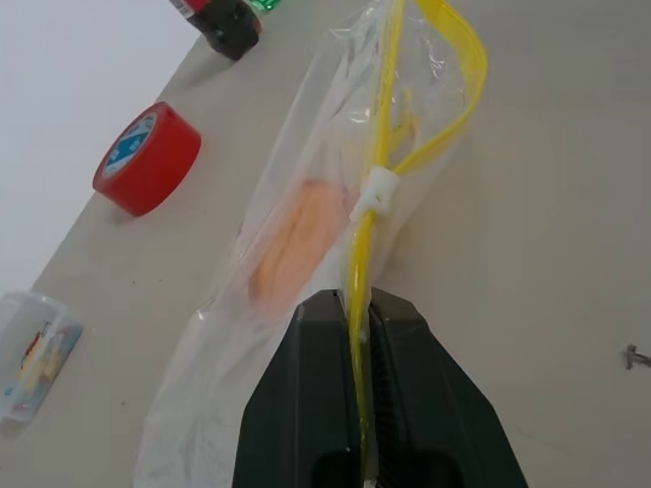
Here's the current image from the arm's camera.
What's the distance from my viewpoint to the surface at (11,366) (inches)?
~16.7 in
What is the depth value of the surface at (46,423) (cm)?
~35.1 cm
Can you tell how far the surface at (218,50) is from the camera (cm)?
~55.0 cm
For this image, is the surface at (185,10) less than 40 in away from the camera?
yes
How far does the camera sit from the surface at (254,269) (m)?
~0.230 m
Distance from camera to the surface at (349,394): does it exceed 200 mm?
no
